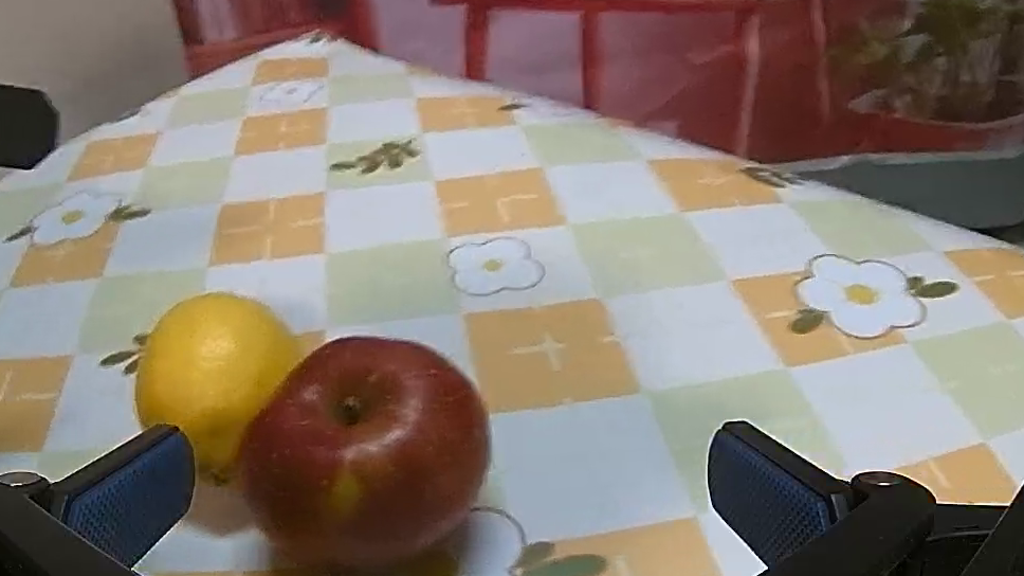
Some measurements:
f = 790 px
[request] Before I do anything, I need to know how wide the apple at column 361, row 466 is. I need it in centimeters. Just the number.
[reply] 5.9
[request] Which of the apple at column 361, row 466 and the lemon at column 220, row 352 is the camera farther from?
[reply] lemon
